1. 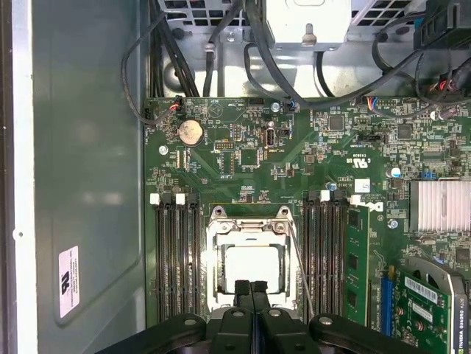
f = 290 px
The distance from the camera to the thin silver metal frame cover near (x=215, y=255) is 9.6 inches.
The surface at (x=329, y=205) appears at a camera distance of 9.5 inches.
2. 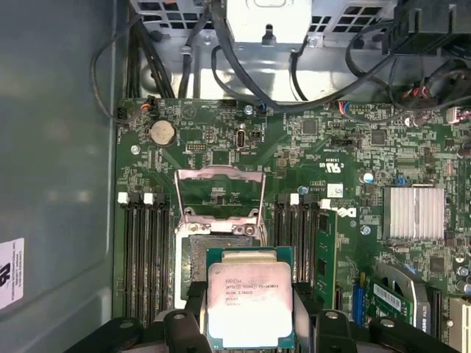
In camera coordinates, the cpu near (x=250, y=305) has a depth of 5.8 inches.
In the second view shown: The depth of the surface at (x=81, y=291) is 7.9 inches.
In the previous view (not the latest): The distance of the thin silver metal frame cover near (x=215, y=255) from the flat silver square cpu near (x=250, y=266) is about 1.2 inches.
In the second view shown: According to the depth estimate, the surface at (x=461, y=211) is 9.6 inches from the camera.
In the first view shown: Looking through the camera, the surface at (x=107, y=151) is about 7.1 inches away.
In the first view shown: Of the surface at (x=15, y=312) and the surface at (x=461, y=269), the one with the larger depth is the surface at (x=461, y=269).
